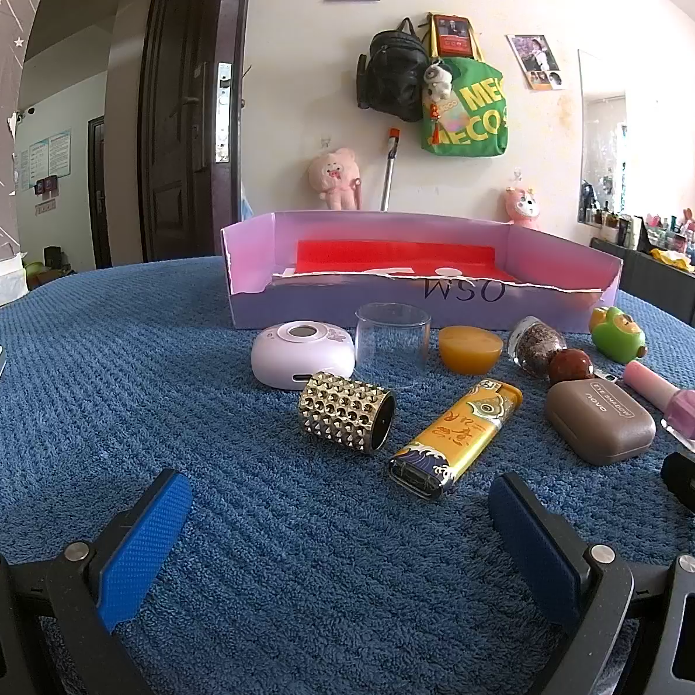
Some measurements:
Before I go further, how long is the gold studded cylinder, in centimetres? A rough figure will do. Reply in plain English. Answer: The maximum extent of the gold studded cylinder is roughly 4 cm.
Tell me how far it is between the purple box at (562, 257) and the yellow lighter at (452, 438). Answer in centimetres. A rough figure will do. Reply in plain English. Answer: The distance from the purple box to the yellow lighter is 30 cm.
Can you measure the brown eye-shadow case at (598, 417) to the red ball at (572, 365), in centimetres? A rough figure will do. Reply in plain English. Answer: Taking depth into account, the brown eye-shadow case and the red ball are 5 cm apart.
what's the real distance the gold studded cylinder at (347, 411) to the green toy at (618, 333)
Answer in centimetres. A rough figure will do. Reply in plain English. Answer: The gold studded cylinder and the green toy sit about 21 cm from each other.
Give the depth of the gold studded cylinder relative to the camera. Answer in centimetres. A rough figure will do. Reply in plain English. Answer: Looking through the camera, the gold studded cylinder is about 13 cm away.
